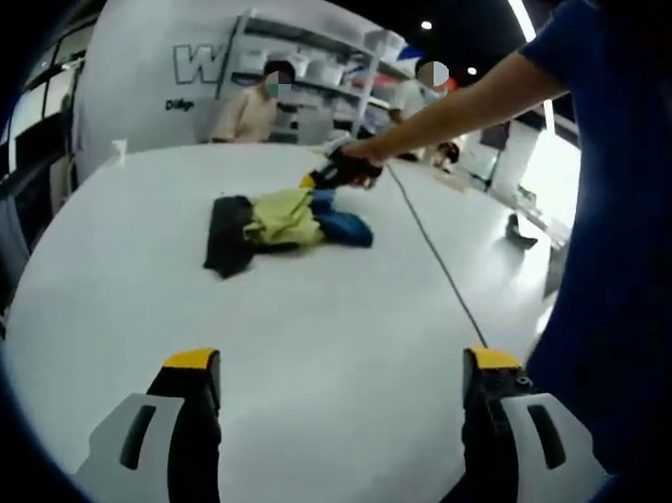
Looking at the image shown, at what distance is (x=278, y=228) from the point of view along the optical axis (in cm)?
31.4

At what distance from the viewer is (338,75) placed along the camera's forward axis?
1896 millimetres

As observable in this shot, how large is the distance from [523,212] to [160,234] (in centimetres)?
382.1

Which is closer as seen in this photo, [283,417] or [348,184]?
[283,417]

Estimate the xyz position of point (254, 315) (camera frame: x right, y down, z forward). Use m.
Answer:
(-0.090, 0.069, 0.233)

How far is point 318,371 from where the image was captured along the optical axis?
0.20 metres

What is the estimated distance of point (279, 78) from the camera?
3.640 ft

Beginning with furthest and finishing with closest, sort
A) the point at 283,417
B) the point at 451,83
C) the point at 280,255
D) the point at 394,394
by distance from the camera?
1. the point at 451,83
2. the point at 280,255
3. the point at 394,394
4. the point at 283,417

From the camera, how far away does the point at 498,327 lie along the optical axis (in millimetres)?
296

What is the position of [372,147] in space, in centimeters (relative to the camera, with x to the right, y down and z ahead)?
(7.7, -22.3, 45.2)

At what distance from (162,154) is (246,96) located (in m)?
0.71

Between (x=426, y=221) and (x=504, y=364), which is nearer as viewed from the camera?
(x=504, y=364)

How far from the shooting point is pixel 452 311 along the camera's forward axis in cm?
31.1

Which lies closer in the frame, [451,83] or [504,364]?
[504,364]

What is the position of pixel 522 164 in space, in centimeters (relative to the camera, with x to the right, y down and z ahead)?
(425.3, -202.3, 369.1)

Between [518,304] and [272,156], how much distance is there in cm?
90.0

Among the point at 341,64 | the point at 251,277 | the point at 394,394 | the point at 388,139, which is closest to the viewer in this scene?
the point at 394,394

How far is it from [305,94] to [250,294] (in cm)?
292.8

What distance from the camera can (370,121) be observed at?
303.1cm

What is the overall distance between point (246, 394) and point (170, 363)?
0.350ft

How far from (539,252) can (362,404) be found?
1083mm

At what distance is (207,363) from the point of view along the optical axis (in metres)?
0.08

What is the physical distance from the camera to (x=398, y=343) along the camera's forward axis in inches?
9.69
